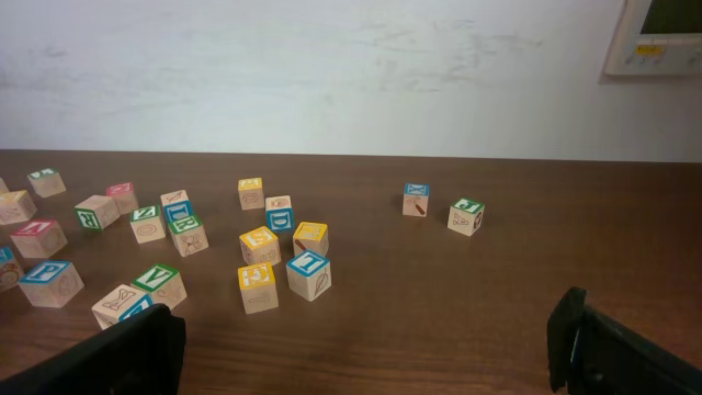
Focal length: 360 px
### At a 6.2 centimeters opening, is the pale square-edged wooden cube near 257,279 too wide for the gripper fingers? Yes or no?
No

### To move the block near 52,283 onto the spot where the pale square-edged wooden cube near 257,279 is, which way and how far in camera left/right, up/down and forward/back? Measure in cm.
Right 19 centimeters; up 1 centimeter; back 0 centimeters

